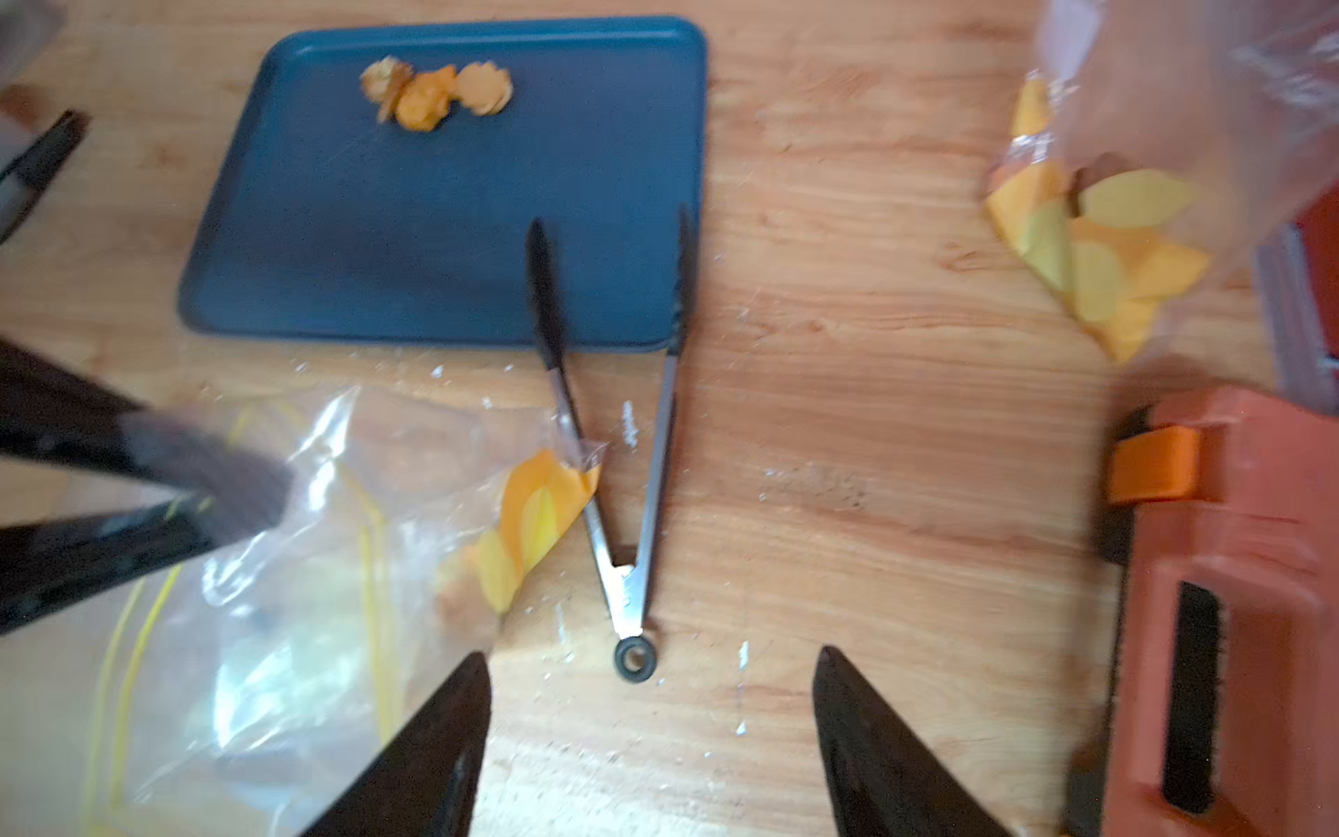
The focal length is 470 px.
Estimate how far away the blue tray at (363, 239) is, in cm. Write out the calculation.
True span ≈ 38.8 cm
Opposite edges: (221, 169), (702, 187)
Apparent span = √((702 - 221)² + (187 - 169)²) = 481 px
Depth = focal length × true span / apparent span = 470 × 38.8 / 481 = 37.9 cm
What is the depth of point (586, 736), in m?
0.255
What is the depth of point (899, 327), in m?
0.302
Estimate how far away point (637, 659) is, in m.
0.261
